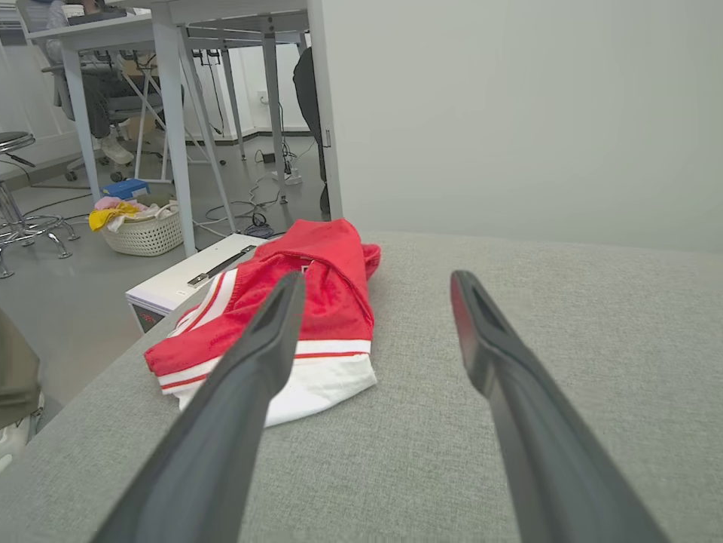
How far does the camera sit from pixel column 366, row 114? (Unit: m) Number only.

0.688

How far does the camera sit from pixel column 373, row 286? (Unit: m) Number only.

0.389

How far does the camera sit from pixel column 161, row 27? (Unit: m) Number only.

0.876

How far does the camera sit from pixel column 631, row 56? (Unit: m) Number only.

0.515

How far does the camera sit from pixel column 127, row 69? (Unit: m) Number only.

2.078

